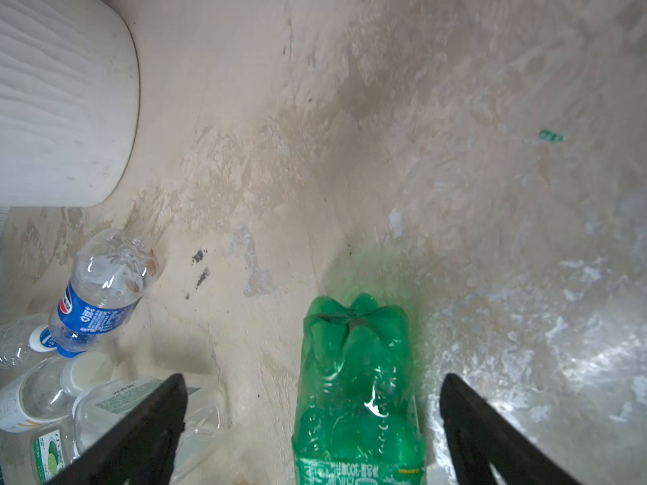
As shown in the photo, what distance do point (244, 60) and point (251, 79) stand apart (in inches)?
0.69

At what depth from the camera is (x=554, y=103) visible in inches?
5.07

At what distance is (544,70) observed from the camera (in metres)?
0.13

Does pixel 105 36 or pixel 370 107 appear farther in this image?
pixel 105 36

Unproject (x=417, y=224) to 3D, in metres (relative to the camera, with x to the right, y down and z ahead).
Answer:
(0.053, -0.009, 0.157)

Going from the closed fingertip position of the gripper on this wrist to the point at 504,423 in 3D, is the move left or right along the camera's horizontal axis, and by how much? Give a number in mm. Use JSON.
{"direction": "right", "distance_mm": 52}

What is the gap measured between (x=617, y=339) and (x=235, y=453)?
25.9 centimetres

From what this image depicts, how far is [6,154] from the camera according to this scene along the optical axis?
0.21 m

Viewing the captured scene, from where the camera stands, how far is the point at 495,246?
5.54 inches

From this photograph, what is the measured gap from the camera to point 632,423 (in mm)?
121

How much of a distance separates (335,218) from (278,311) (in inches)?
3.08

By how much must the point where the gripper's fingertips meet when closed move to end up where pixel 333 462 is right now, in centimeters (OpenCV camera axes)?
(0.8, 5.5, 4.5)

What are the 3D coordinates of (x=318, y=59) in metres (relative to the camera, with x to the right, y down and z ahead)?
(-0.004, -0.115, 0.182)

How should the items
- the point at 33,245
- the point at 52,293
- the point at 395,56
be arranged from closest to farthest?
the point at 395,56
the point at 52,293
the point at 33,245

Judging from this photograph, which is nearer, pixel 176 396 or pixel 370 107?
pixel 176 396

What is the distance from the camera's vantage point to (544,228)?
13.2cm

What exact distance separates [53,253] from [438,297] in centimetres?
52.0

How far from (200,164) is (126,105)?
114 mm

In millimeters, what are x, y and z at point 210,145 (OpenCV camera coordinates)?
(-98, -78, 231)

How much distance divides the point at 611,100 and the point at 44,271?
63.6 centimetres

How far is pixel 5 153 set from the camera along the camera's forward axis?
8.26 inches

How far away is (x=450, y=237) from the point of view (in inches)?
5.88

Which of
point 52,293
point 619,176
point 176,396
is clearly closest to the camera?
point 176,396

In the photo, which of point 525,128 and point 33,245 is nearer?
point 525,128

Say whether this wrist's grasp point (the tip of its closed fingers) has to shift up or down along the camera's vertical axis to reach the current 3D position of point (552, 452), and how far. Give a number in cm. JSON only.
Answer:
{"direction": "down", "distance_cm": 4.2}

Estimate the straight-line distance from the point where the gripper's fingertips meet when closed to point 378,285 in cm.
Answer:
8.5

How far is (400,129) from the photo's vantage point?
16.0 cm
